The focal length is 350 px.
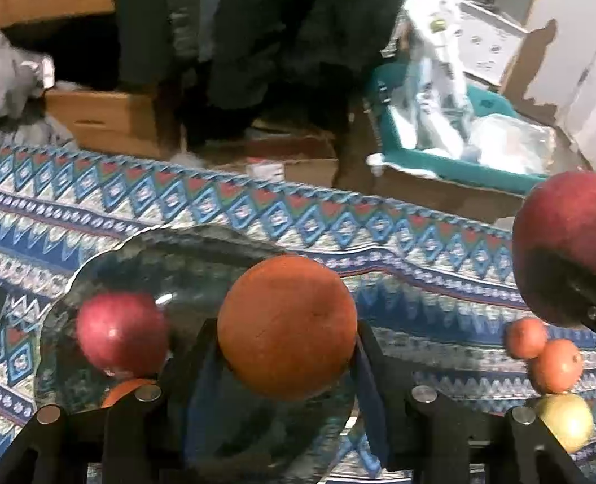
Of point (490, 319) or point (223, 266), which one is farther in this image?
point (490, 319)

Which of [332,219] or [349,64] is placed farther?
[349,64]

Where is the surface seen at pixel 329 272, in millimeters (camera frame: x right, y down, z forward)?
(10, 9, 106)

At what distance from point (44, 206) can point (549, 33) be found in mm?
1960

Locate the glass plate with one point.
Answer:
(106,264)

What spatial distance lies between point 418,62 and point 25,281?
0.62 m

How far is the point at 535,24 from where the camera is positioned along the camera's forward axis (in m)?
1.10

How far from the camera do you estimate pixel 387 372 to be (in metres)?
0.09

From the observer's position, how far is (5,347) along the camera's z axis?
229mm

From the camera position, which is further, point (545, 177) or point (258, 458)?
point (545, 177)

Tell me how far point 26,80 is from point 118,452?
81.2cm

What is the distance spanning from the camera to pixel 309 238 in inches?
13.51

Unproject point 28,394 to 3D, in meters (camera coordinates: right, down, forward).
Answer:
(-0.234, 0.136, 0.213)

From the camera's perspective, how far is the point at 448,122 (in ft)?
1.80

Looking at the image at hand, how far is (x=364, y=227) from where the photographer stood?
0.34 metres

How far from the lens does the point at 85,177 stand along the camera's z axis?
0.33 metres

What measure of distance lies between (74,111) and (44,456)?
88.8cm

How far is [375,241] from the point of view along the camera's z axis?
1.064 ft
